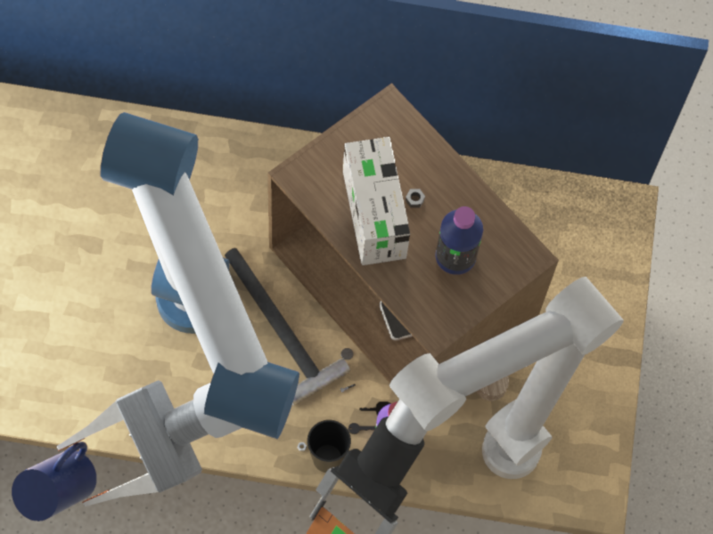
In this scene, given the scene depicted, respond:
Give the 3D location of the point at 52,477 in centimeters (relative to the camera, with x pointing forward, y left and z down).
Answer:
(238.3, 41.6, 28.8)

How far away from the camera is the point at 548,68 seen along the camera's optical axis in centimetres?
292.9

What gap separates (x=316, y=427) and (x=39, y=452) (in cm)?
96.5

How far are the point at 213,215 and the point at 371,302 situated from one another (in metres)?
0.31

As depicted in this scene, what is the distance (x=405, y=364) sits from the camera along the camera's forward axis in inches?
113.53

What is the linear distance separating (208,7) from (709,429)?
4.627ft

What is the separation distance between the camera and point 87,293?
292.1 centimetres

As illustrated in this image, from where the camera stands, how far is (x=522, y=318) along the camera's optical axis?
2806mm

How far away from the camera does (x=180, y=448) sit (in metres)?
2.35

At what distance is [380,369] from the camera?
2.88m

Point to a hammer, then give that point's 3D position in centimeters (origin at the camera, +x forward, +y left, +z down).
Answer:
[286, 333], at (287.9, 11.6, 11.0)

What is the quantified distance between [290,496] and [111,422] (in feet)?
3.82

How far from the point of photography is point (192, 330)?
288.3cm

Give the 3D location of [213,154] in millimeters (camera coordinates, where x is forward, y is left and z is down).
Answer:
(3033, 249, -196)

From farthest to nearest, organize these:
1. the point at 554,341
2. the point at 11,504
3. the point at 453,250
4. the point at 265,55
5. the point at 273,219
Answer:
the point at 11,504 → the point at 265,55 → the point at 273,219 → the point at 453,250 → the point at 554,341

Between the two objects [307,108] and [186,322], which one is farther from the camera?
[307,108]

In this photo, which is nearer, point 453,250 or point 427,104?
point 453,250

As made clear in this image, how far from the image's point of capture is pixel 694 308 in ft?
12.13

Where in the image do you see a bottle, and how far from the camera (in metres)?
[459,241], 2.551 metres
